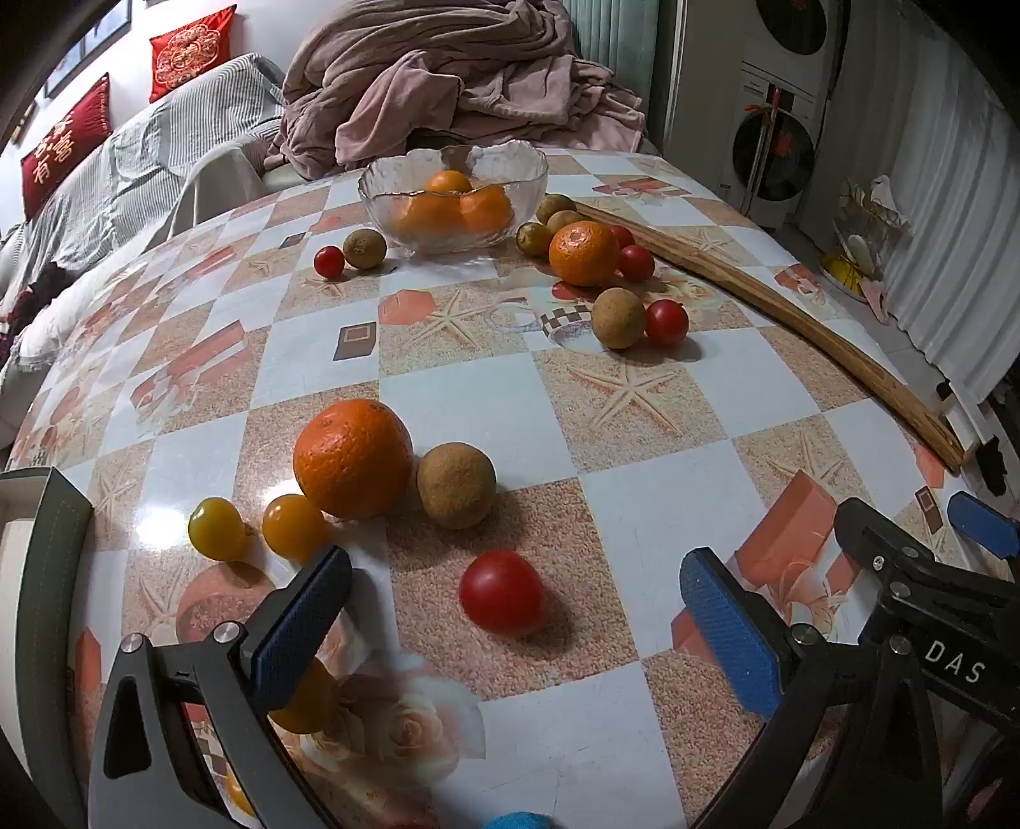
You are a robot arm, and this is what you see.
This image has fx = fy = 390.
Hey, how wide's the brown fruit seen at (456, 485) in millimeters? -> 23
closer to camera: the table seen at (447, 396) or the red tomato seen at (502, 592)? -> red tomato
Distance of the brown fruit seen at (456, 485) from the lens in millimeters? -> 107
